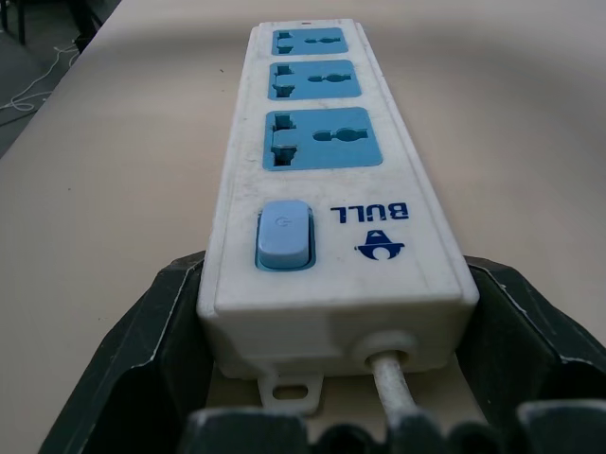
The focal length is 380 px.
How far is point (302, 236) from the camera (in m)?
0.077
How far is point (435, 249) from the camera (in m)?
0.078
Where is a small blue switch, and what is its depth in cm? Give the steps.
Location: (284, 234)
Edge pixels: (258, 234), (310, 234)
Span in pixels = 310 - 258 = 52 px
Physical span: about 1.1 cm
Distance from the camera = focal length * physical span / span in pixels = 380 * 1.1 / 52 = 8.0 cm
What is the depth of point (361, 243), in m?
0.080
